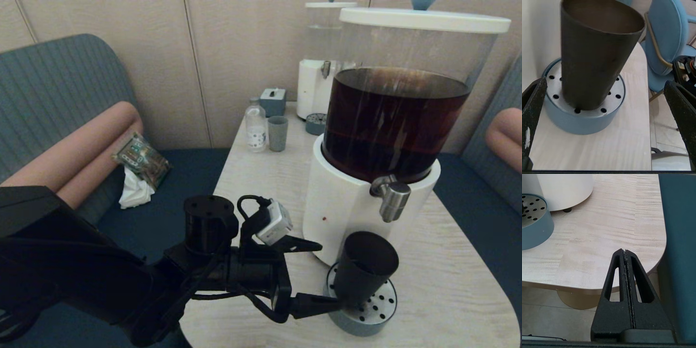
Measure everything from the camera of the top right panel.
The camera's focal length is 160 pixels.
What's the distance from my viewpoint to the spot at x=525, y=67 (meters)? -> Approximately 0.163 m.
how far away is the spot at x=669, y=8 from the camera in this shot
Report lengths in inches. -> It's about 28.8 in away.
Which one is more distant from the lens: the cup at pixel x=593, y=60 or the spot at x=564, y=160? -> I'd go with the spot at x=564, y=160.
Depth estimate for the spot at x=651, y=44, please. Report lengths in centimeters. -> 91.8 cm from the camera.
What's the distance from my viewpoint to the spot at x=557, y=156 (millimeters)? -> I'd estimate 199 mm.
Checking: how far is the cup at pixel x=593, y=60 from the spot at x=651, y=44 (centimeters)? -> About 84.7 cm.
